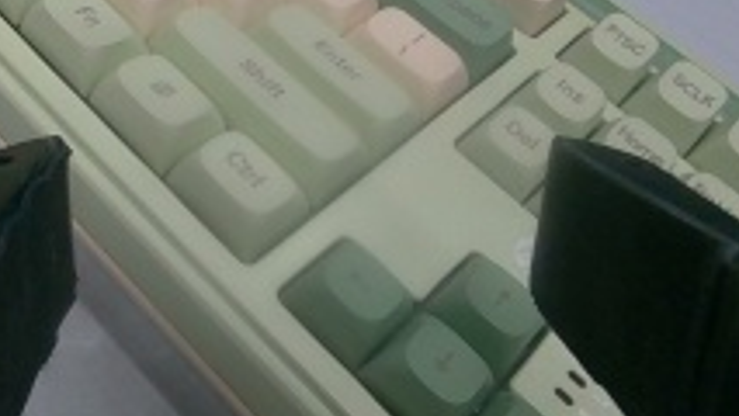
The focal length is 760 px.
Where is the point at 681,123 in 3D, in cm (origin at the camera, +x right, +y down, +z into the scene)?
(7.1, -2.0, 18.8)

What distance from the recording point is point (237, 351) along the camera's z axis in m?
0.130

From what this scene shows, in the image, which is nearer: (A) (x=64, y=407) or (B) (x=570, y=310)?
(B) (x=570, y=310)

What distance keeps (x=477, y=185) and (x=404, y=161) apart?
0.054 feet

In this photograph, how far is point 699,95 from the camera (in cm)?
19.0

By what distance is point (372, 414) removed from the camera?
0.127 meters

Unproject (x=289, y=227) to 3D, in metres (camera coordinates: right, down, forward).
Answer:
(-0.015, 0.003, 0.141)

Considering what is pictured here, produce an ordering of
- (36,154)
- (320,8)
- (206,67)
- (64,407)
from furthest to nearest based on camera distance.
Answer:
1. (320,8)
2. (206,67)
3. (64,407)
4. (36,154)

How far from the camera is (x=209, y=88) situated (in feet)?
0.491

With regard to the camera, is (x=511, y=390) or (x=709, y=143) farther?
(x=709, y=143)

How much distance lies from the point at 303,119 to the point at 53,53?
0.052 meters

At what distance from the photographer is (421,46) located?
0.568 ft

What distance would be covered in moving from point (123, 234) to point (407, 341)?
54 mm

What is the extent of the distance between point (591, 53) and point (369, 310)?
9.8 centimetres

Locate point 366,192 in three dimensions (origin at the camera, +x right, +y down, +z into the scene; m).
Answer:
(-0.001, -0.003, 0.153)

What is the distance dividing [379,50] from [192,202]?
5.9 centimetres

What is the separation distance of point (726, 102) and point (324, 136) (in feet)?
0.373

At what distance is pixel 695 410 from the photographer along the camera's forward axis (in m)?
0.079

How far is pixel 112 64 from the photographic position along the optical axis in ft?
0.471

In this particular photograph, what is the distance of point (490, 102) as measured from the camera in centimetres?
18.0

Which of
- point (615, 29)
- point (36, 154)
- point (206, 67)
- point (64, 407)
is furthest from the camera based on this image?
point (615, 29)

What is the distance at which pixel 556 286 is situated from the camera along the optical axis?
0.098m
